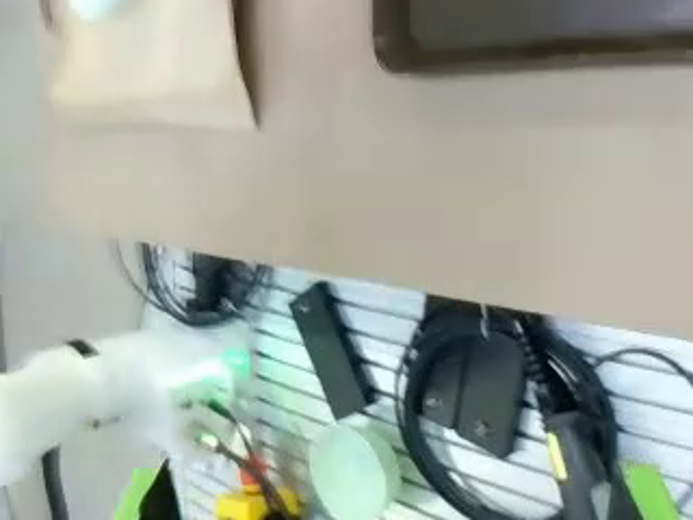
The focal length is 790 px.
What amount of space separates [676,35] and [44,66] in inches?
33.44

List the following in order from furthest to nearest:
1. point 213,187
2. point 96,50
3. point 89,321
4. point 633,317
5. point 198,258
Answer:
point 89,321, point 198,258, point 96,50, point 213,187, point 633,317

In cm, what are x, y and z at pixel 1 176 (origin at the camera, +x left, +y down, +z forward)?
(162.4, -38.9, 344.0)

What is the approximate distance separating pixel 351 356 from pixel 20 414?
14.18 inches

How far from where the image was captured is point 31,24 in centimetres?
301.9

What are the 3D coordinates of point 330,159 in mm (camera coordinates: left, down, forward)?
(13, -81, 631)

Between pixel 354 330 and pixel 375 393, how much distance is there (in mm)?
72

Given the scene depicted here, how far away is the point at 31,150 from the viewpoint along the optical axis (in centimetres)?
313.0

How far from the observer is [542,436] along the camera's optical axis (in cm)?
69.1

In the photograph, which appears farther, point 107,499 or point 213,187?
point 107,499

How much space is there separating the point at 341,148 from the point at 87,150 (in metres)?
0.446

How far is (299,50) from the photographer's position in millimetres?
640

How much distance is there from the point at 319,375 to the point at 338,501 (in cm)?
14.1

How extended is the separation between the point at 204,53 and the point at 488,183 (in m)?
0.322

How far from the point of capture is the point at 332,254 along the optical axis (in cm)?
64.3

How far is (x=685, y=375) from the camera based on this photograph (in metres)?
0.580

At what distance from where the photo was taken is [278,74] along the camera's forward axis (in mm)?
661

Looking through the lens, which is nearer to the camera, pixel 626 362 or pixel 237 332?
pixel 626 362

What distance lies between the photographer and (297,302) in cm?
87.6

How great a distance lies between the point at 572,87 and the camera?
469mm

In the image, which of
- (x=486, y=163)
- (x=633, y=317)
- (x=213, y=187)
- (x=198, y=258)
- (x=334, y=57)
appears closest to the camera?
(x=633, y=317)

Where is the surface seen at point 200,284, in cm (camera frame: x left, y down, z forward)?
(18.3, 3.1, 97.2)

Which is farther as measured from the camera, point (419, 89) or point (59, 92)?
point (59, 92)
